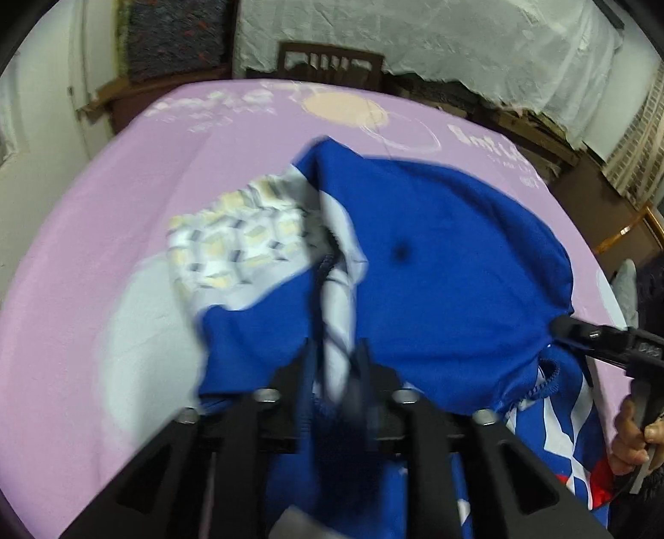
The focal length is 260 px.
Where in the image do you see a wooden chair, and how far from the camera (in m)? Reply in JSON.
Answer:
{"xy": [330, 68], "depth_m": 0.719}

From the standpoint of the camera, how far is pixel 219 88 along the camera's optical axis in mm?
401

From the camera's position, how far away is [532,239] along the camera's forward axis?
175 mm

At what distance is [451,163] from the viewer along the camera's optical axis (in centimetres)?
35.3

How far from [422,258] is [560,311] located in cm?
13.7

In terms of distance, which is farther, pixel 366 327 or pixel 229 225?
pixel 229 225

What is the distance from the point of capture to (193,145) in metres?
0.27

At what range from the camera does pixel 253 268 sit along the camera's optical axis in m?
0.17

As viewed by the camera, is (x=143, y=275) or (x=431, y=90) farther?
(x=431, y=90)

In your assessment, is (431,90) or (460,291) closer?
(460,291)

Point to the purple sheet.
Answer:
[100, 202]

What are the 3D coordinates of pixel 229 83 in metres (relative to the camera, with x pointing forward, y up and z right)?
(0.421, 0.394, -0.215)

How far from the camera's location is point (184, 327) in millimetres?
139

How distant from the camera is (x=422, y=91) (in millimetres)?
901

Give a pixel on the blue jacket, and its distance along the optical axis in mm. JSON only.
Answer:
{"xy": [443, 262], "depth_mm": 166}

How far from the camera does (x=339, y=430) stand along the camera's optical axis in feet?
0.34

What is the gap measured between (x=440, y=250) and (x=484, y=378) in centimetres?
9.0

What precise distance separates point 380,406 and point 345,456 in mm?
55

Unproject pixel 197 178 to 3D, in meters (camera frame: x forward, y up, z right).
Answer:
(0.228, 0.092, -0.134)

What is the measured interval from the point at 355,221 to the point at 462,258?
81 millimetres
